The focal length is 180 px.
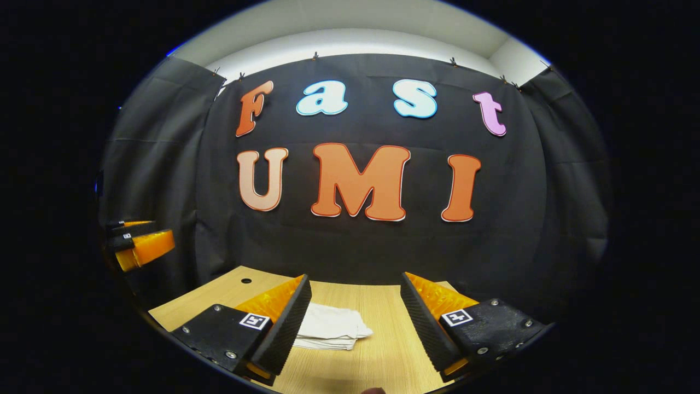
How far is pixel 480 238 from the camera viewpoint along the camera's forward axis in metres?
0.639

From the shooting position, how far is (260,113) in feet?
2.200

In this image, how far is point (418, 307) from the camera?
0.086m

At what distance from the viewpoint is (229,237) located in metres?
0.750

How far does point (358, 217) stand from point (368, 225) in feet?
0.181

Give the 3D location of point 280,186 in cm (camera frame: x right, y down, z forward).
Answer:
(-29.5, -7.2, 68.9)

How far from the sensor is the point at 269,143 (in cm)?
67.5

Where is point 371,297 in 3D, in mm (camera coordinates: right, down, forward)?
(78, 429, 585)

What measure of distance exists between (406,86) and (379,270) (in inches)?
36.37

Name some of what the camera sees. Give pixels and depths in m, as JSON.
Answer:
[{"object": "trousers", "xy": [334, 328], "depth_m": 0.382}]

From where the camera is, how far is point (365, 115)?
2.036 ft

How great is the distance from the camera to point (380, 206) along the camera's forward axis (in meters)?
0.651

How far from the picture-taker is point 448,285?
64.2 centimetres

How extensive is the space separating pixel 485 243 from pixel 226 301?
1.113 meters

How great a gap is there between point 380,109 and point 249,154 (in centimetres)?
61.9
